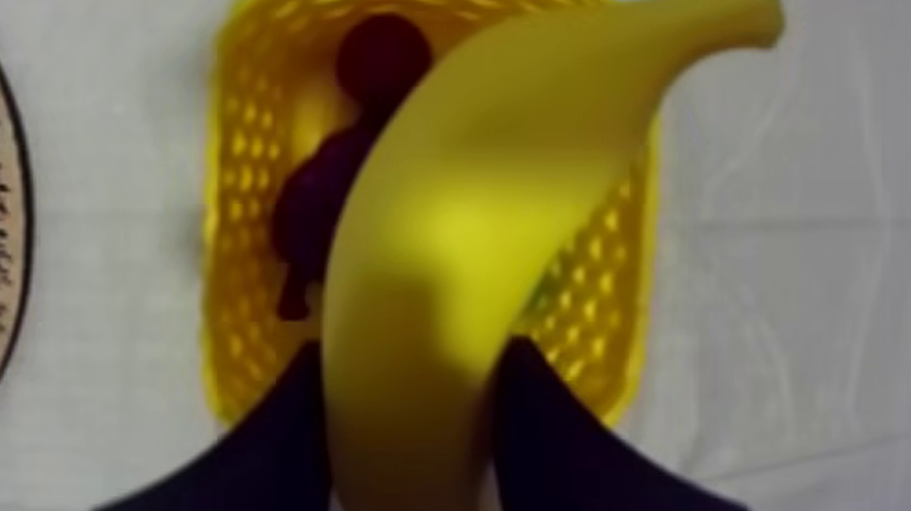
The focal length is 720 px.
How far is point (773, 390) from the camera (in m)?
0.413
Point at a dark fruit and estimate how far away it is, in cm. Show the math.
Position in the image: (381, 54)
Edge pixels: (351, 95), (412, 23)
Size in the image = √((412 - 351)² + (95 - 23)²) = 94 px
Real size ≈ 4.4 cm
Distance from the camera = focal length × real size / size in the image = 720 × 4.4 / 94 = 33.7 cm
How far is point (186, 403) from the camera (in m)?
0.361
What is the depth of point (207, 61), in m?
0.357
